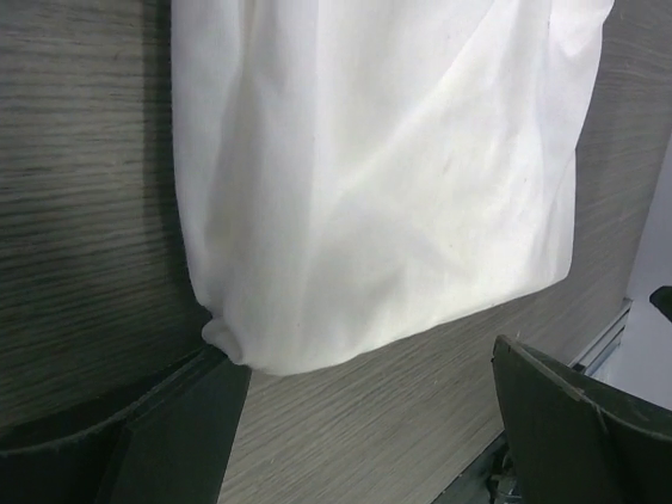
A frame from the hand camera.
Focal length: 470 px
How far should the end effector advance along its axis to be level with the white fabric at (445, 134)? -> Approx. 2.7 in.
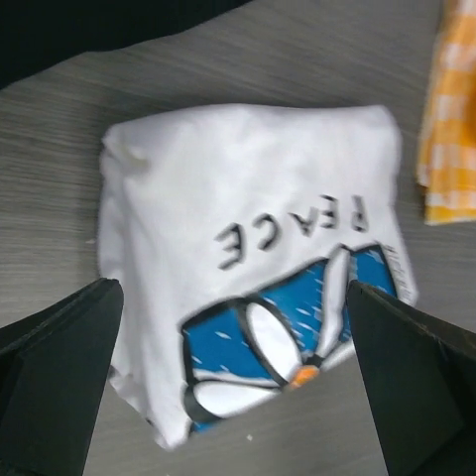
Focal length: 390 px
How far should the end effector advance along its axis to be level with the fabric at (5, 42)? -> Approx. 3.7 in.
